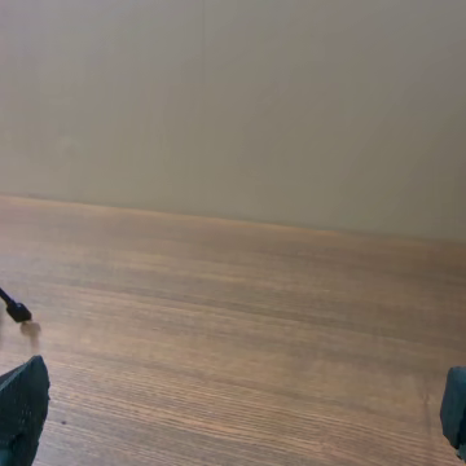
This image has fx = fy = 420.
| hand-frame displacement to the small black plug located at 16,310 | left by 23.0 centimeters, down by 16.5 centimeters, forward by 26.2 centimeters |
